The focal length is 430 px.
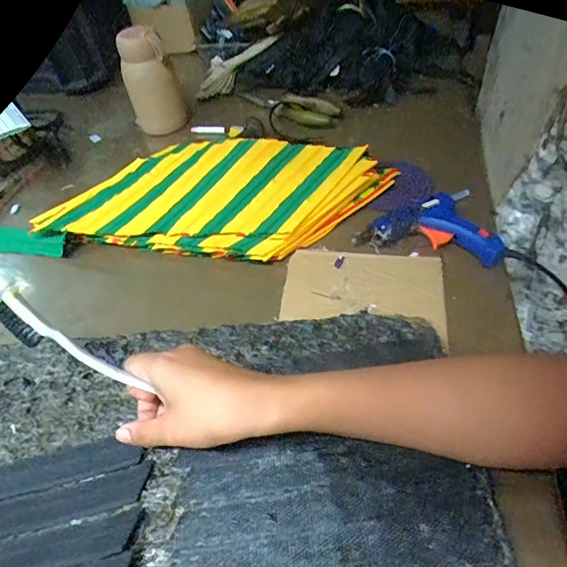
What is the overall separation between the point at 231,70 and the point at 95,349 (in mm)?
601

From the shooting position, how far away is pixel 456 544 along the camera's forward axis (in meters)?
0.27

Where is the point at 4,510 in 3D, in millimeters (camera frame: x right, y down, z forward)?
(-201, 164, 309)

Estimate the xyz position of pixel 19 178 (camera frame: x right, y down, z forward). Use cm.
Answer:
(-36.5, -14.5, 59.2)

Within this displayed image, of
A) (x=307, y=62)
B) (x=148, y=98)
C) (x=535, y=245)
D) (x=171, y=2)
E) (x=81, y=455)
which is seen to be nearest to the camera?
(x=81, y=455)

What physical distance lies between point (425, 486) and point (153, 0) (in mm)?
936

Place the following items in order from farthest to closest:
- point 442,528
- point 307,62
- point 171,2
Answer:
point 171,2 → point 307,62 → point 442,528

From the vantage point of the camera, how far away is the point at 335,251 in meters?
0.46

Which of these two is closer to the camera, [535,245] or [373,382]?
[373,382]

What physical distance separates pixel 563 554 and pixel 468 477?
0.227ft

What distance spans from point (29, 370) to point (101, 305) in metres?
0.10

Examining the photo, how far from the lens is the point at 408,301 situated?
40.8 cm

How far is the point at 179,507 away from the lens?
0.30 m

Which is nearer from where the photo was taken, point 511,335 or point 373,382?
point 373,382

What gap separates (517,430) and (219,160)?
43.5 cm

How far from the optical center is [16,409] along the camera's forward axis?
36.2 cm

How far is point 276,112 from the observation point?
2.164ft

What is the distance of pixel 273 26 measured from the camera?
74.4cm

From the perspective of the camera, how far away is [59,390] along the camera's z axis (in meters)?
0.37

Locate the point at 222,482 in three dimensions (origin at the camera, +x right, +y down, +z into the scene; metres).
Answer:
(-0.044, 0.142, 0.306)

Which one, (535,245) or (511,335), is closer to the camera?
(511,335)

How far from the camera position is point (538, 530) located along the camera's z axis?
0.922 feet

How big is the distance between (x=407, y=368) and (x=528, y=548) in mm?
132
